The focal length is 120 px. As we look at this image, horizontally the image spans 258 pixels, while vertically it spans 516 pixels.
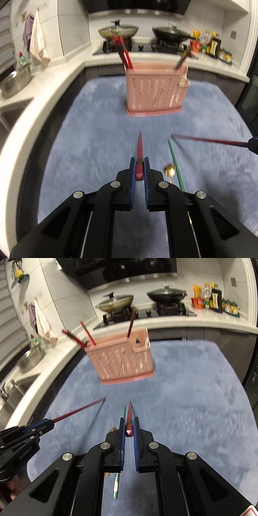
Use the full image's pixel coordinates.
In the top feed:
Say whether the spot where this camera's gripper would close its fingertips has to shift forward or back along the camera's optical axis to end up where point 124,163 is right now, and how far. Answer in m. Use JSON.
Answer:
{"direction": "forward", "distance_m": 0.146}

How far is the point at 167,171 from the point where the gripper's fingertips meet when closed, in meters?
0.150

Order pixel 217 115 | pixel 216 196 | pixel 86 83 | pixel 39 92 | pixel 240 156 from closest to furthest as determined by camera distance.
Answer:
pixel 216 196
pixel 240 156
pixel 217 115
pixel 39 92
pixel 86 83

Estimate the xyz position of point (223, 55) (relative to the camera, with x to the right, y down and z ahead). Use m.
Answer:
(0.919, -0.742, 0.768)

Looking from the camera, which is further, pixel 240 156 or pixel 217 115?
pixel 217 115

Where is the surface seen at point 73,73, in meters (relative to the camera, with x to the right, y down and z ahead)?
(-0.285, -0.279, 0.527)

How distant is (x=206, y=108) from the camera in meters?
0.393

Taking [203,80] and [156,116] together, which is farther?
[203,80]

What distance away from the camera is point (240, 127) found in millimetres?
323

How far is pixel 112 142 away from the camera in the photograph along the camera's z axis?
1.034 feet

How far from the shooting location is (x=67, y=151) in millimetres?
302

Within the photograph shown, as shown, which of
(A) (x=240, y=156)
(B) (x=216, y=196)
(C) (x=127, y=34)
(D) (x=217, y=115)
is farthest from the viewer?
(C) (x=127, y=34)

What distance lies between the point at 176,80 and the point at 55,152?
0.389m

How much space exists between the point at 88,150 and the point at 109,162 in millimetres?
67

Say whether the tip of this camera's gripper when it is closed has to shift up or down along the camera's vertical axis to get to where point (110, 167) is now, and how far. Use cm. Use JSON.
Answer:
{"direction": "down", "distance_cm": 5.5}

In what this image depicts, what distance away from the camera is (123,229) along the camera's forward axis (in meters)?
0.180

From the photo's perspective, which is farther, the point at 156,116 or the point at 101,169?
the point at 156,116

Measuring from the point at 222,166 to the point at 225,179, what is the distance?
0.040m

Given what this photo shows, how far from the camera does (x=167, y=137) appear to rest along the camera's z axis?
1.039 feet

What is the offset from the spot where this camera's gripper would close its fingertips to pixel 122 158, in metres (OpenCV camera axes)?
(-0.027, 0.036, 0.154)

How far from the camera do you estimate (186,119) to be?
0.358 metres

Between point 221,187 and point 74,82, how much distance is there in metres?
0.740

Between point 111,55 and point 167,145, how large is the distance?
2.144 feet

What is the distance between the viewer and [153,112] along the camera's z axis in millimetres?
372

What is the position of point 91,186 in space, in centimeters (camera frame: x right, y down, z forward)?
(-8.6, 12.6, 24.2)

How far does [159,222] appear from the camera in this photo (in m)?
0.185

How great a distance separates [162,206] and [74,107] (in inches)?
17.25
